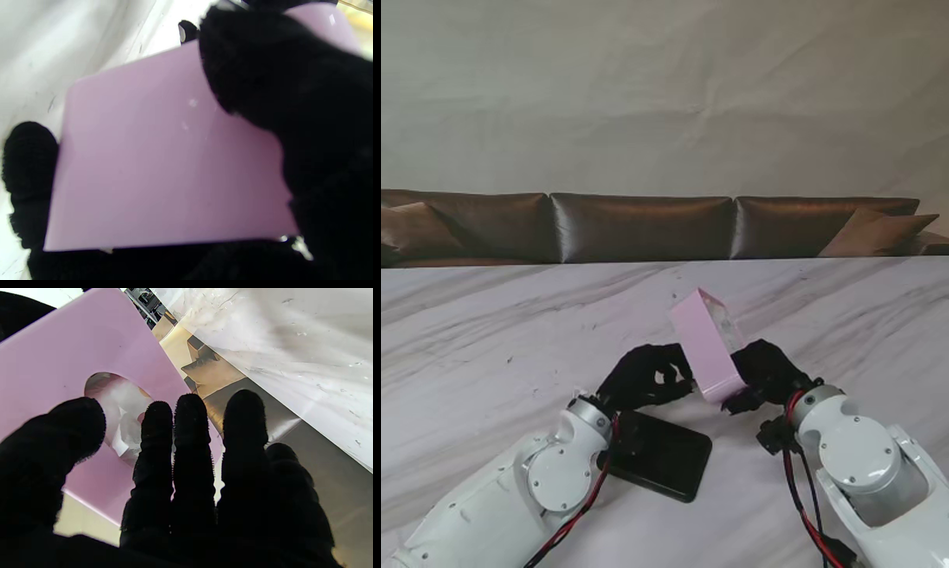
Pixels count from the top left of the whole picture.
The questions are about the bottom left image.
Input: Next: the point at (288, 436) or the point at (323, 332), which is closer to the camera?
Output: The point at (323, 332).
Input: Need depth of the point at (292, 311) from the camera. I need it in centimeters.
Output: 17.6cm.
Input: What's the distance from my viewpoint to the point at (292, 346), in centimeters?
Output: 22.7cm.
Input: Where along the depth axis is the point at (349, 350), counting from the camera, in centimeters?
Output: 15.9cm.
Input: For this image, determine the depth of the point at (279, 389). I need it in centimeters.
Output: 41.9cm.
Input: In three-dimensional space, how far apart are the point at (258, 379) and the point at (349, 350), in centimeters?
Output: 33.0cm.
Input: How far is it from the point at (323, 332) over to the point at (279, 389), in centimeters?
Output: 26.4cm.
